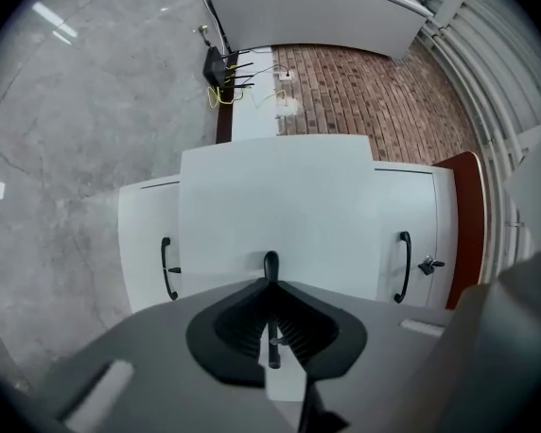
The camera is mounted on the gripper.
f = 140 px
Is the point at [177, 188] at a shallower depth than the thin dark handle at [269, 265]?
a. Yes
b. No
b
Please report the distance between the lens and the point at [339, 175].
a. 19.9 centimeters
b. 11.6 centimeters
b
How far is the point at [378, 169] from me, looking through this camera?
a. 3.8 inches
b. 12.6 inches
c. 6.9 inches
c
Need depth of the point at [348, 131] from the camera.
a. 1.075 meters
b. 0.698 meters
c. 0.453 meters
b
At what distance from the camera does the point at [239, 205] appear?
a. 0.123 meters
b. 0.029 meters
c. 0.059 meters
a
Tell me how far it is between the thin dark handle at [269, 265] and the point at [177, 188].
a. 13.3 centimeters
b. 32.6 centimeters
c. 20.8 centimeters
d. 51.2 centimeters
c
